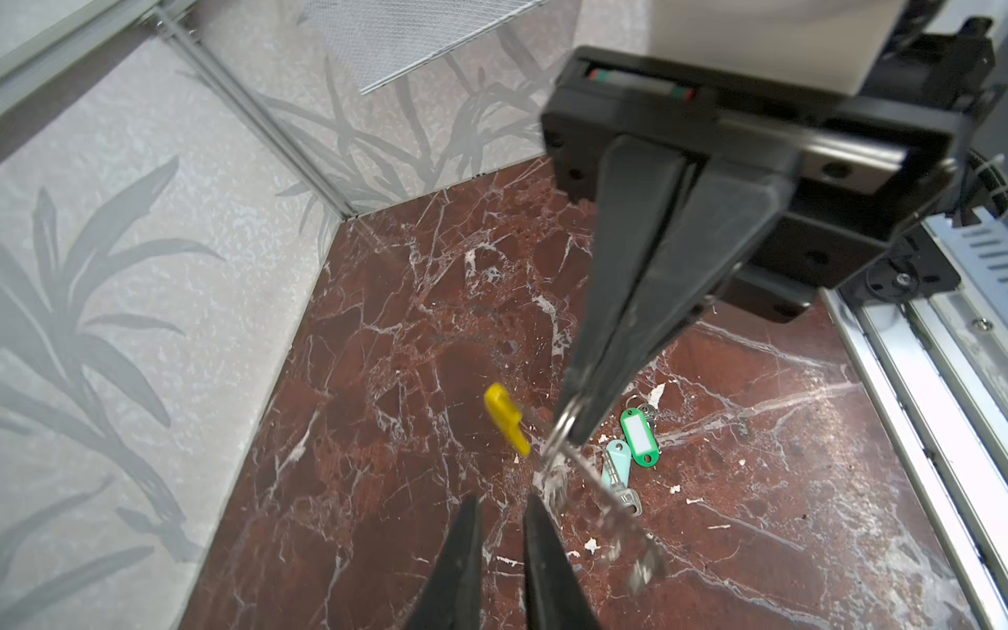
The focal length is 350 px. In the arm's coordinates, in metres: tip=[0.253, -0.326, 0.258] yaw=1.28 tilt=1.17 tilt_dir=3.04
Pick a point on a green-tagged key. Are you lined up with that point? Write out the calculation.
Green-tagged key: pixel (635, 423)
Going straight down, the gripper lands at: (623, 576)
Error right in the image ≈ 0.035 m
Error up in the image ≈ 0.106 m
Image right, in the arm's axes = (cos(yaw), sin(yaw)) = (cos(1.28), sin(1.28)) = (0.287, 0.958)
Image up, in the arm's axes = (-sin(yaw), cos(yaw)) = (-0.958, 0.287)
Move = error right × image right + error up × image up = 0.035 × (0.287, 0.958) + 0.106 × (-0.958, 0.287) = (-0.092, 0.064) m
Target = tip + move = (0.253, -0.326) + (-0.092, 0.064) = (0.161, -0.262) m
Distance to move = √((-0.092)² + 0.064²) = 0.112 m
Lined up (within 0.02 m)? 0.112 ≥ 0.02, so no
